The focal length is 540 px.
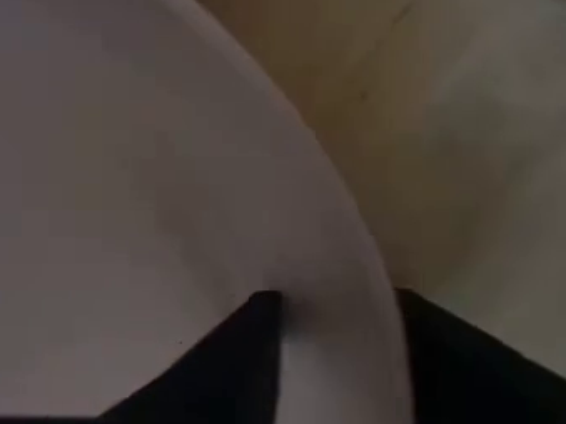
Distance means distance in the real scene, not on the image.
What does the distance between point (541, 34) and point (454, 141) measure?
0.91 inches

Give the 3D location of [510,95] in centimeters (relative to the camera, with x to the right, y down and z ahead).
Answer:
(4.1, -2.1, 9.8)

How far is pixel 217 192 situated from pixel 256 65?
2.4cm

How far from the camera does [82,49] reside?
0.306ft

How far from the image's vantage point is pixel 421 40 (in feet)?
0.313

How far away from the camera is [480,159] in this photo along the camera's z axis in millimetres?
102

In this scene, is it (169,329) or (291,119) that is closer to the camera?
(291,119)

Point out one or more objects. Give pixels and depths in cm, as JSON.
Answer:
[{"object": "pink plate", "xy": [5, 182], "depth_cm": 10.6}]

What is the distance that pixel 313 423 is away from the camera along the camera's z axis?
0.363ft

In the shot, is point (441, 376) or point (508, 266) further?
point (508, 266)

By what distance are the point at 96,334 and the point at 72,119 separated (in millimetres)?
47

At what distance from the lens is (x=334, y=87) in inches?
3.88

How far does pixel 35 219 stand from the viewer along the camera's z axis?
0.108m

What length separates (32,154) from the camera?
0.103 m

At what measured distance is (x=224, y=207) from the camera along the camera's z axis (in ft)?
0.331

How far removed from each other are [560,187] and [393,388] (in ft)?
0.164

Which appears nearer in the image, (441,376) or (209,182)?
(441,376)

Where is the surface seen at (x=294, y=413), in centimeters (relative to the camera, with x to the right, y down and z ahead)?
(0.2, 4.2, 11.3)
